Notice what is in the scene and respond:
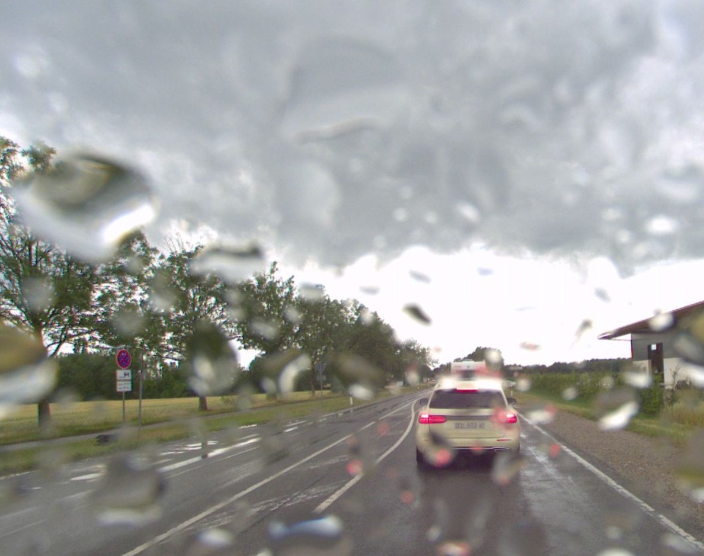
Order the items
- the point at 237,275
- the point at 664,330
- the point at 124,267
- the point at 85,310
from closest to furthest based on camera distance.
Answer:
the point at 85,310, the point at 124,267, the point at 237,275, the point at 664,330

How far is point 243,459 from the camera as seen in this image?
38.6ft

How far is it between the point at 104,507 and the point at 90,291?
18.6 m

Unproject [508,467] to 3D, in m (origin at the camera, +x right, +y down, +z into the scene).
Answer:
(2.54, 3.01, 8.69)

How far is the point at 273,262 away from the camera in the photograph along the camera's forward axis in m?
56.2

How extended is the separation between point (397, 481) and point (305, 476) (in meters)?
1.65

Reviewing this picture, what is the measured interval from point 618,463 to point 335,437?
318 inches

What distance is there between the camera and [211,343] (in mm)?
44799

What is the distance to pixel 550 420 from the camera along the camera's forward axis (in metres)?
19.5

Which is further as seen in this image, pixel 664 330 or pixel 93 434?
pixel 664 330

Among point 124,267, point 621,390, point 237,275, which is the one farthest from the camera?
point 237,275

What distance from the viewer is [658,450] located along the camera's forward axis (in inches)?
419

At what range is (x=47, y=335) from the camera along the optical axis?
2325cm

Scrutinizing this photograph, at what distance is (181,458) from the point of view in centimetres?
957

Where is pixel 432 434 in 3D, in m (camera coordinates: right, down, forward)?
(1.33, 2.50, 9.00)

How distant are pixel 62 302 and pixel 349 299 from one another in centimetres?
6003

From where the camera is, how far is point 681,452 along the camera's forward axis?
10295mm

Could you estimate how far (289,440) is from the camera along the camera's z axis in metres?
15.9

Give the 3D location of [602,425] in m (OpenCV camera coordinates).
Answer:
(8.11, 4.63, 17.08)

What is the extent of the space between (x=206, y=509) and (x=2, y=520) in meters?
2.32

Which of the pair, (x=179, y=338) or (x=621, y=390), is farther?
(x=179, y=338)

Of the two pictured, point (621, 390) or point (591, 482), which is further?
point (621, 390)

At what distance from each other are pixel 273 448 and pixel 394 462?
544 centimetres
